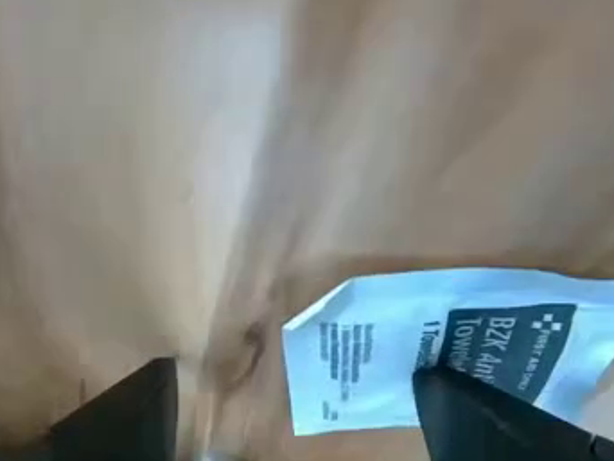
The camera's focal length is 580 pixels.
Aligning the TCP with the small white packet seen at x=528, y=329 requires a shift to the right.
